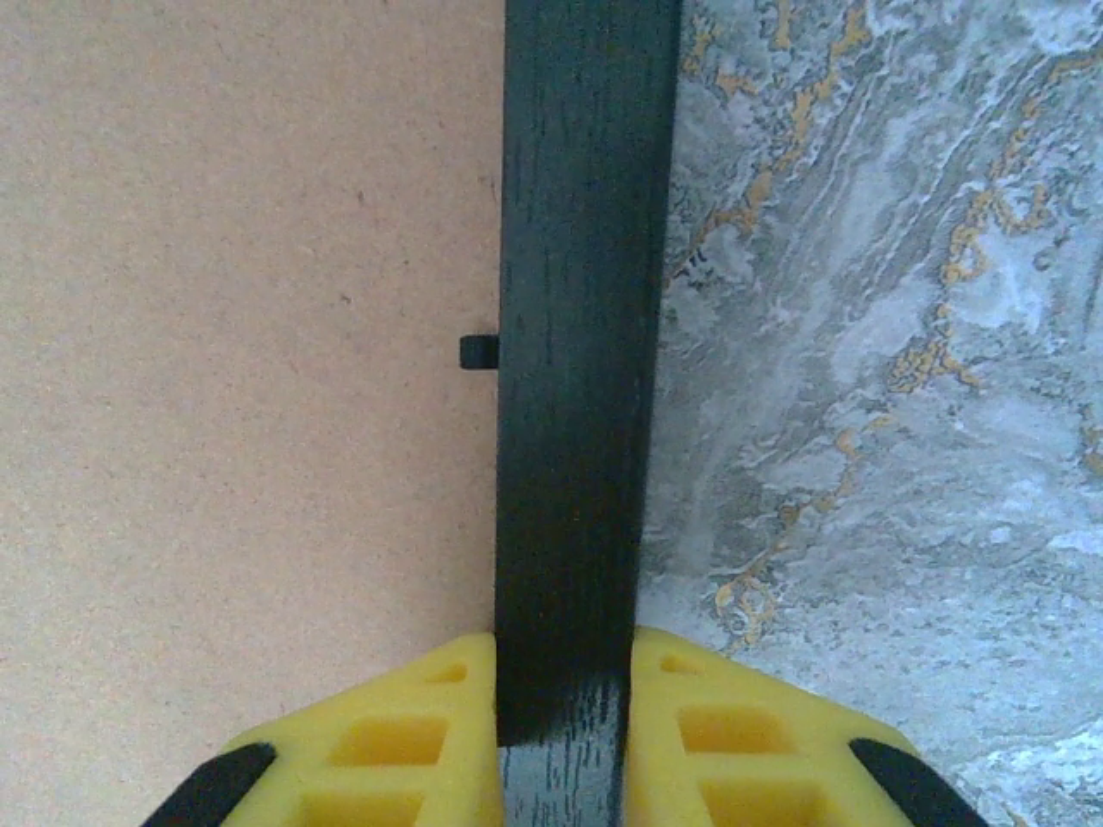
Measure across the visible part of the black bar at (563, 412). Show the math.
Real size ≈ 1.8 cm
Edge pixels: (500, 411), (648, 414)
Size in pixels = sqrt((648 - 500)^2 + (414 - 411)^2) = 148 px
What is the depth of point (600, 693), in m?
0.087
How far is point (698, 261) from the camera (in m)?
0.096
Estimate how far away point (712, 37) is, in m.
0.089
